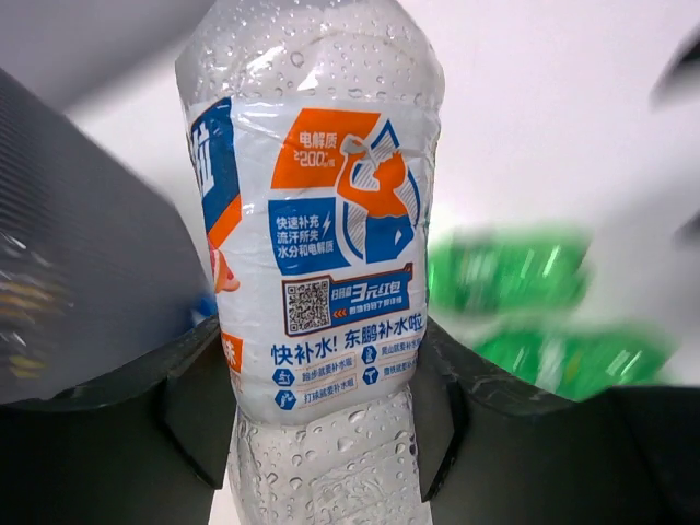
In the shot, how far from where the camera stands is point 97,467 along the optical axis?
6.0cm

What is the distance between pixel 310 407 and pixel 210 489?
0.04 metres

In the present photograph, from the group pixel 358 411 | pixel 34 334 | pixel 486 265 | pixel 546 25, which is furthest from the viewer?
pixel 546 25

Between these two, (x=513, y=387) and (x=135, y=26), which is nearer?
(x=513, y=387)

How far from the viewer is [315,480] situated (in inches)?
4.17

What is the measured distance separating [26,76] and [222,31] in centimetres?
51.1

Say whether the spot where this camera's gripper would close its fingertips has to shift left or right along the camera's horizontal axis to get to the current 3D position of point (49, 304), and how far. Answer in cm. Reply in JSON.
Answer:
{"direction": "left", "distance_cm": 14.1}

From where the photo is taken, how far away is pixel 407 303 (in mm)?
105

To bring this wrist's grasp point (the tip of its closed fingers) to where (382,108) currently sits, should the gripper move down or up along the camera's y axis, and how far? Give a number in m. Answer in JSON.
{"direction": "up", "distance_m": 0.050}

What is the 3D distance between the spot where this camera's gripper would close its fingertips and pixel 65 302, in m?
0.16

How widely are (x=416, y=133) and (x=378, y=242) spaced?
1.01 inches

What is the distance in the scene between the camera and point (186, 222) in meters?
0.44

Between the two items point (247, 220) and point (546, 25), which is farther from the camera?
point (546, 25)

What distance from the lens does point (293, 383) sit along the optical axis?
0.313 feet

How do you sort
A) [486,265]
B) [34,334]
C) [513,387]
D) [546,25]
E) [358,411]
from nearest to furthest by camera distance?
1. [513,387]
2. [358,411]
3. [34,334]
4. [486,265]
5. [546,25]

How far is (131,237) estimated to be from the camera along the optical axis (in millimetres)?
312

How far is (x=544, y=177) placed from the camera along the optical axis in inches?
15.39

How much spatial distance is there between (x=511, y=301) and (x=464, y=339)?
62 millimetres

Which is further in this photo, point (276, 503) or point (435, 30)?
point (435, 30)

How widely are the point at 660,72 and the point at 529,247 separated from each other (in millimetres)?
231

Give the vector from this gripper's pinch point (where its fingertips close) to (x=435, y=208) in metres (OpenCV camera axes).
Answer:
(0.093, -0.071, 0.252)

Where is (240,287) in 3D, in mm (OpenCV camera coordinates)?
(-21, 4, 90)

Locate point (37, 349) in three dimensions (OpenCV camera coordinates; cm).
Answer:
(-15.3, 4.2, 21.4)

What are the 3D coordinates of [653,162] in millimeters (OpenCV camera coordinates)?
(277, -93, 377)

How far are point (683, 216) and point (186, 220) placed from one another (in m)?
0.46

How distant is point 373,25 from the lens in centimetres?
9.0

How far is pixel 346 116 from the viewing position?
8.7cm
